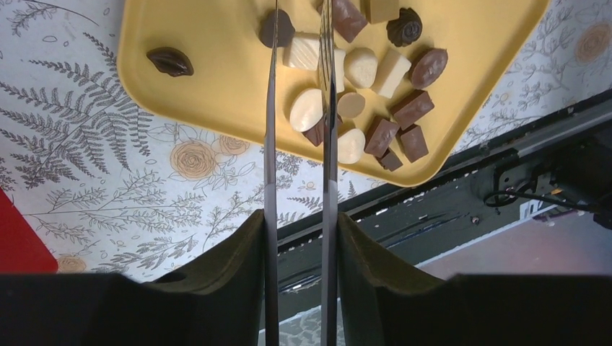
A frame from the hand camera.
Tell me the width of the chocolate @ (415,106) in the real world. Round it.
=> 2cm
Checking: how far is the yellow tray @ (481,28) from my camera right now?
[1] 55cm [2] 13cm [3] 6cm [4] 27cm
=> [4] 27cm
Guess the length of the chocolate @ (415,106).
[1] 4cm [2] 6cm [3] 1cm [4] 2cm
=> [1] 4cm
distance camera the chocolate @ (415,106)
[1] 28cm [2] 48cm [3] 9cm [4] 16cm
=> [1] 28cm
